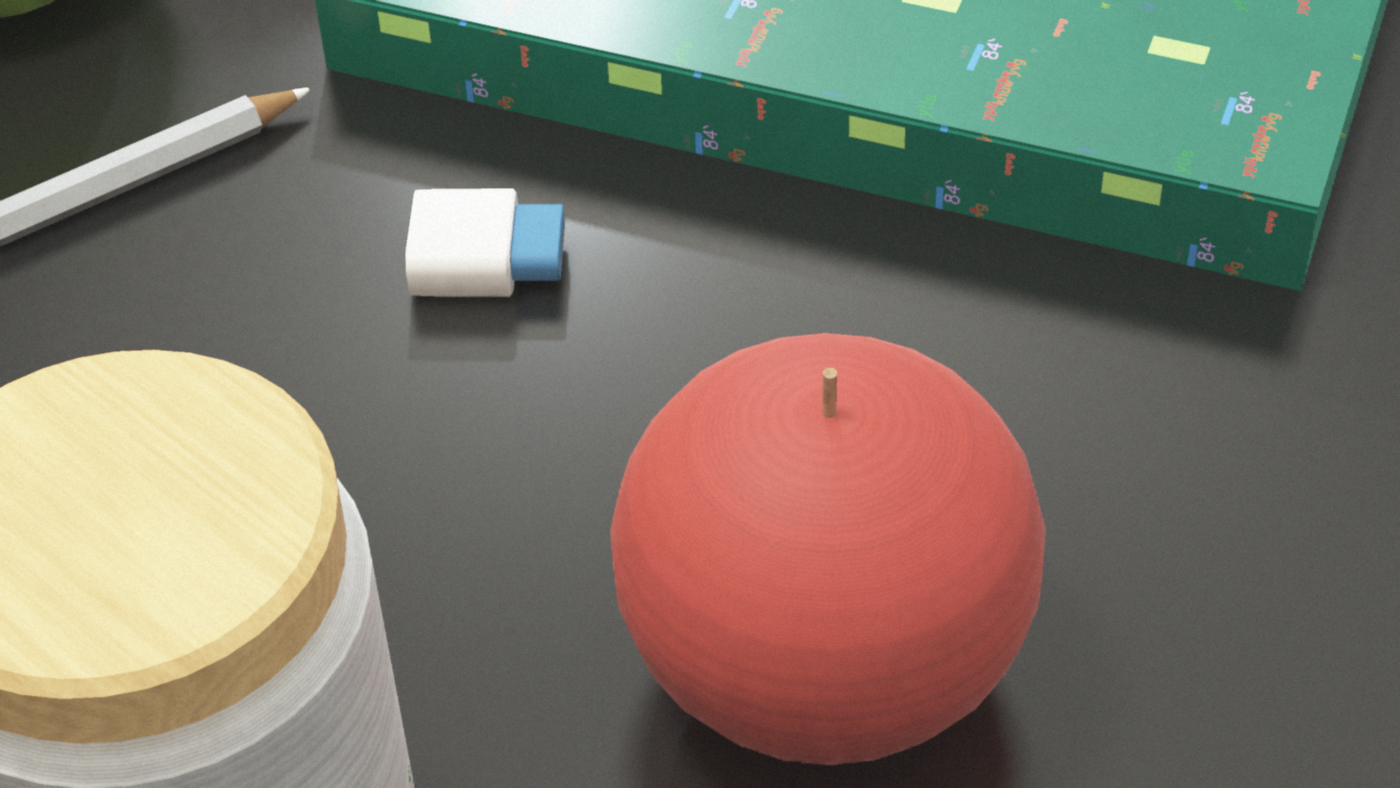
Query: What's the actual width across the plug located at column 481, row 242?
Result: approximately 3 centimeters
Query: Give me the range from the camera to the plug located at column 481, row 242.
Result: approximately 57 centimeters
